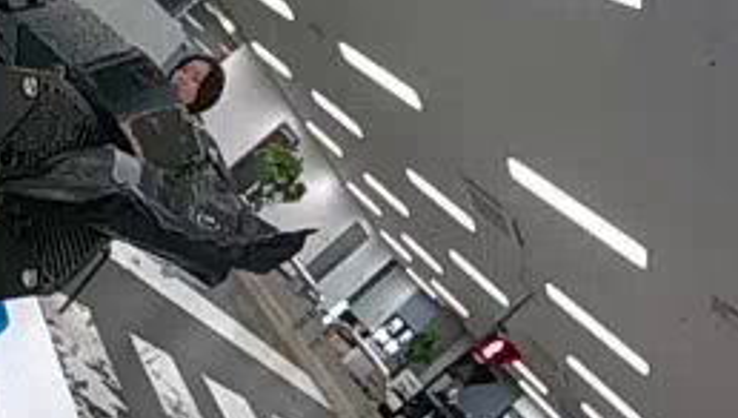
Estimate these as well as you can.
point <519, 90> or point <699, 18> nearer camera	Point <699, 18>.
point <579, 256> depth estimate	5.40 m.
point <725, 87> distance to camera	2.68 m.
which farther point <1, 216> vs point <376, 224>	Point <376, 224>.
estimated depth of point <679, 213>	3.67 m.
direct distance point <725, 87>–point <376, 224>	6.24 m.
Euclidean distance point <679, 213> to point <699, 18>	1.45 m.
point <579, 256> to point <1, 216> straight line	5.55 m.
